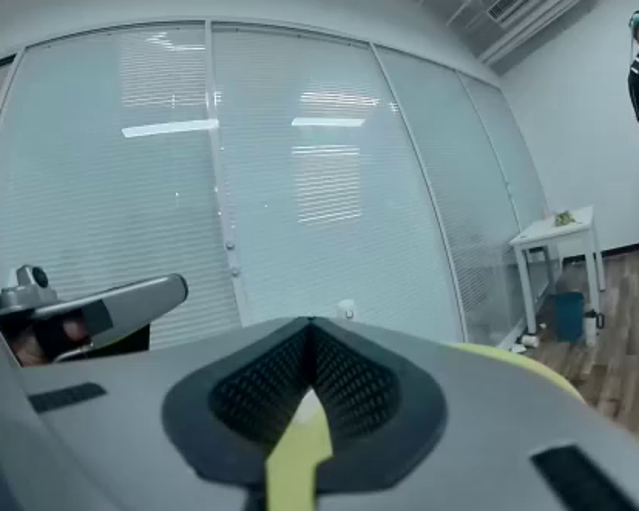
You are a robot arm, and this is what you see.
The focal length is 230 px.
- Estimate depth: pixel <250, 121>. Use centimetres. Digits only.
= 84.9
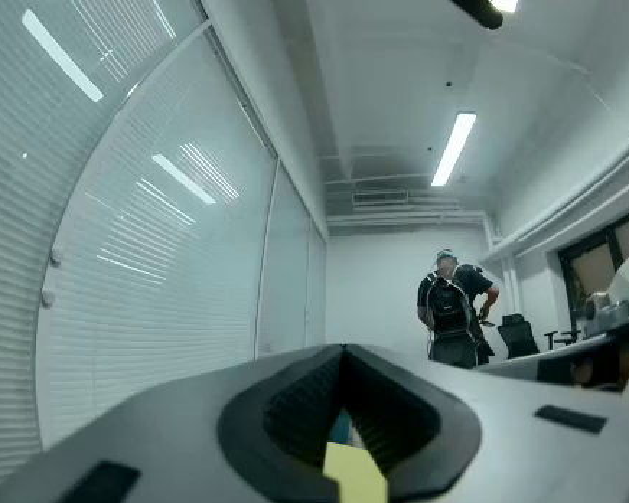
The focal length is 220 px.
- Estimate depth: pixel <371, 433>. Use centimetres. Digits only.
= 8.1
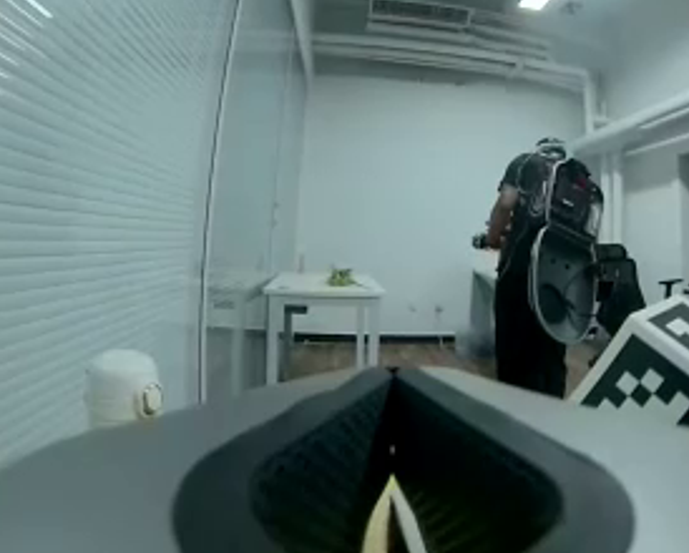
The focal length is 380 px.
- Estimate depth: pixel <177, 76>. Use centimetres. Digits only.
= 76.9
